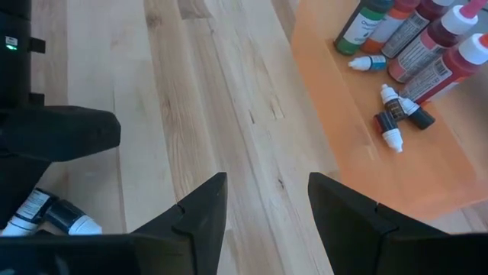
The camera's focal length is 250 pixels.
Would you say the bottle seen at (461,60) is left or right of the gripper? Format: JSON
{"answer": "right"}
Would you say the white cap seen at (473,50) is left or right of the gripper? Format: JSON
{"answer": "right"}
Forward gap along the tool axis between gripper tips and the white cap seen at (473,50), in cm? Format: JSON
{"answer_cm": 15.4}
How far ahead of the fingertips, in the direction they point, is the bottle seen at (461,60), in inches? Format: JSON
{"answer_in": 6.3}
